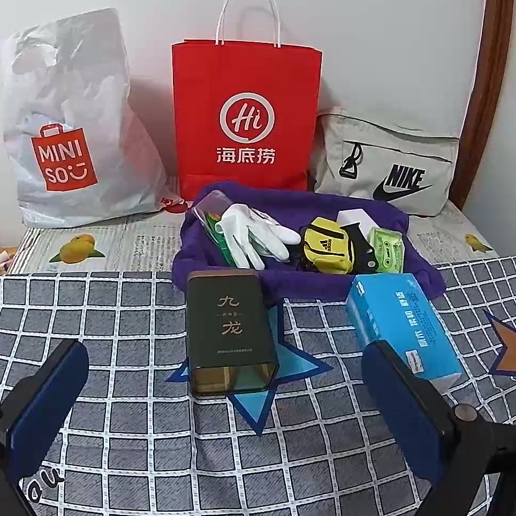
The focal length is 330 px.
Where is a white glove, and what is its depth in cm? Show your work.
Location: (240, 223)
Edge pixels: (219, 220), (285, 261)
Apparent span = √((285 - 219)² + (261 - 220)²) = 78 px
Real span ≈ 10.2 cm
Distance = focal length · real span / apparent span = 330 · 10.2 / 78 = 43.2 cm
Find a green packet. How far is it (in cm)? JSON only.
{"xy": [389, 250], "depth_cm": 43.2}
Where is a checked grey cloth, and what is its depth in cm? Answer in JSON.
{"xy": [151, 477], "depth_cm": 23.6}
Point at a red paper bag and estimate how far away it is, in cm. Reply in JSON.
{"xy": [246, 100], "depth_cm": 46.7}
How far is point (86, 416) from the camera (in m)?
0.28
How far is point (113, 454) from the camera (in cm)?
24.9
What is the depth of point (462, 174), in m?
0.71
